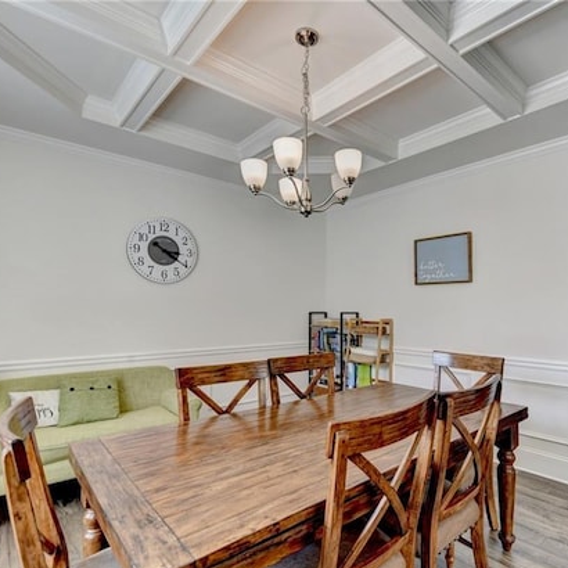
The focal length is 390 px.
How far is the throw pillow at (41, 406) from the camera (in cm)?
277.3
